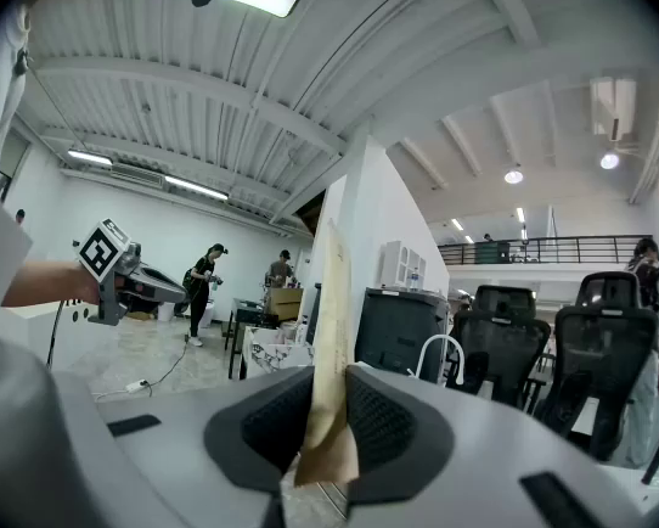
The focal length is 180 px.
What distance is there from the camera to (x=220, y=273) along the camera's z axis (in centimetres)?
386.3

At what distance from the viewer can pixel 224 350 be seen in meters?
2.561

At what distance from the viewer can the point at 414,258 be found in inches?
110.47

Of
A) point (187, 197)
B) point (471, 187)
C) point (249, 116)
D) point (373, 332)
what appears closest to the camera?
point (373, 332)

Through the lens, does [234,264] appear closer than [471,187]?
Yes

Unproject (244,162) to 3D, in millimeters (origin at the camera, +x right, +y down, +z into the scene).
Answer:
(-1298, -1580, 2526)

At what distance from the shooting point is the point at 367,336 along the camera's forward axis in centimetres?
128.6

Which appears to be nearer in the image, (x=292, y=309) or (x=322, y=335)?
(x=322, y=335)

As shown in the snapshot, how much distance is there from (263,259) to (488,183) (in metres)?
6.853

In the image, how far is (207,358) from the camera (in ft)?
7.071

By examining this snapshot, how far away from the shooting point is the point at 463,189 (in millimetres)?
4998

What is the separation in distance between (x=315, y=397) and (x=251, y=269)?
4499 mm

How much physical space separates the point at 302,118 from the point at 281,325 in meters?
2.345

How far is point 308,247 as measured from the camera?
486.4cm

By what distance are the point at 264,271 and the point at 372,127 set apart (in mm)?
3761

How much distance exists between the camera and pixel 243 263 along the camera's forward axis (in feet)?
13.514

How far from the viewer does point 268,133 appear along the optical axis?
1.897 meters

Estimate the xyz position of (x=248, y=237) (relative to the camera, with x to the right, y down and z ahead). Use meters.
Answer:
(-1.945, -0.644, 4.224)

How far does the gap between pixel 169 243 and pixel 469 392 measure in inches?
204.71

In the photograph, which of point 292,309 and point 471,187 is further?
point 471,187

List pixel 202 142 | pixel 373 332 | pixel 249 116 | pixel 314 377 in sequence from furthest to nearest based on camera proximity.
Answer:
pixel 202 142, pixel 249 116, pixel 373 332, pixel 314 377

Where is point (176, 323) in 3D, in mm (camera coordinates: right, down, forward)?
(-3261, 1209, 3145)

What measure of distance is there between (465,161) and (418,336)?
5.739m
